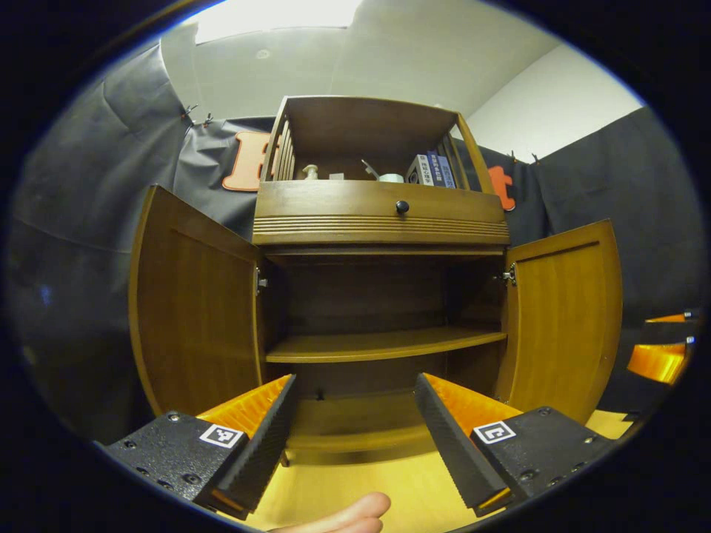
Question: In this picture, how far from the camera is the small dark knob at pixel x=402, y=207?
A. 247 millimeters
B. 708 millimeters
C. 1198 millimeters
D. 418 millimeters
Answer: D

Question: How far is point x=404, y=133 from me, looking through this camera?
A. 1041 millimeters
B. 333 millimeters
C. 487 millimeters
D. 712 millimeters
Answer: D

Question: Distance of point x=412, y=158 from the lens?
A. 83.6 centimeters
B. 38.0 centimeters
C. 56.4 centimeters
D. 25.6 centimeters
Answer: A

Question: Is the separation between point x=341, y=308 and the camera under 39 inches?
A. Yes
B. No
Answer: A

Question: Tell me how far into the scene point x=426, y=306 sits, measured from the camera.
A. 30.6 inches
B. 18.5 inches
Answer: A

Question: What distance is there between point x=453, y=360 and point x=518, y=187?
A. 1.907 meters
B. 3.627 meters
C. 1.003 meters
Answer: C

